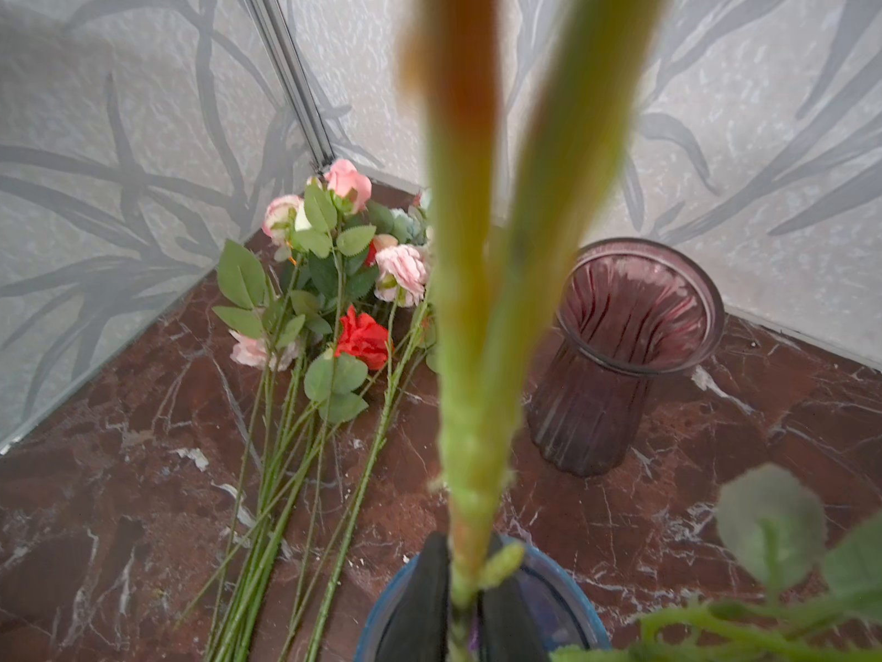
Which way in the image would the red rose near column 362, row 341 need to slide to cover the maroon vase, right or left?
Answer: Right
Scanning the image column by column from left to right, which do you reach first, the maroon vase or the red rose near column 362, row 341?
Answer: The red rose
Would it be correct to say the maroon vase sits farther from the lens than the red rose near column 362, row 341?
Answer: No
